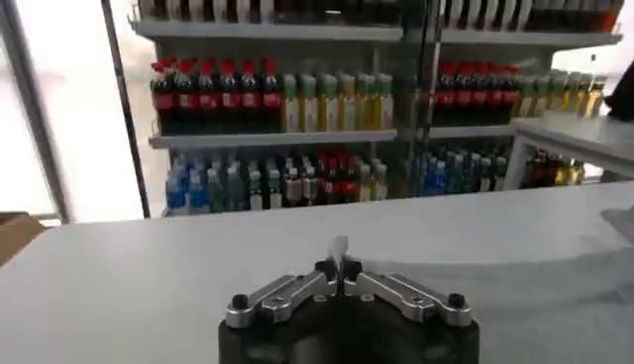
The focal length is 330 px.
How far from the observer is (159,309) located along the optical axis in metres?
0.28

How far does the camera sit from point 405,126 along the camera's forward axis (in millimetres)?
1218

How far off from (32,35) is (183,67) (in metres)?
0.94

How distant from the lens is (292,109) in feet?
3.84

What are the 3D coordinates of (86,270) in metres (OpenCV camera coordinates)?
(-0.237, 0.086, 0.331)

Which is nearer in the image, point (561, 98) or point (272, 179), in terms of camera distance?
point (272, 179)

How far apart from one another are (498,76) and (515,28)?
0.627 ft

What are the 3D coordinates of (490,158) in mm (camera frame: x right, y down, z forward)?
(756, -120, 1423)

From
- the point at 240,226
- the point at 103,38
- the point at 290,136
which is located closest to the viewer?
the point at 240,226

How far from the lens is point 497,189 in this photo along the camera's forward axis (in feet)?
4.71

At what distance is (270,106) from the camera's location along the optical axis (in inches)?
45.53

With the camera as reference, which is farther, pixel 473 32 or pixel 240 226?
pixel 473 32

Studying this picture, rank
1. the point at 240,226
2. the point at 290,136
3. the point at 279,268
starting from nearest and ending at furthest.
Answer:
1. the point at 279,268
2. the point at 240,226
3. the point at 290,136

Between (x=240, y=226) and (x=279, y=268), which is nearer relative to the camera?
(x=279, y=268)

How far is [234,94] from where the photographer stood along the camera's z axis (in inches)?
43.79

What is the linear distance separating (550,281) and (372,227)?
194mm

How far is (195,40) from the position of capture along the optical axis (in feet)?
4.33

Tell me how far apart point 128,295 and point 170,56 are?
128.4 cm

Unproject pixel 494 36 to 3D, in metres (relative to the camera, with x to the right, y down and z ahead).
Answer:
(0.669, -0.568, 1.226)

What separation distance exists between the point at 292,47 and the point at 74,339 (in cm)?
136.8

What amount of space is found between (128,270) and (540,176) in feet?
5.46

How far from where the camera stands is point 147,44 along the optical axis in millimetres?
1337

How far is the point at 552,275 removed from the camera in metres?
0.33
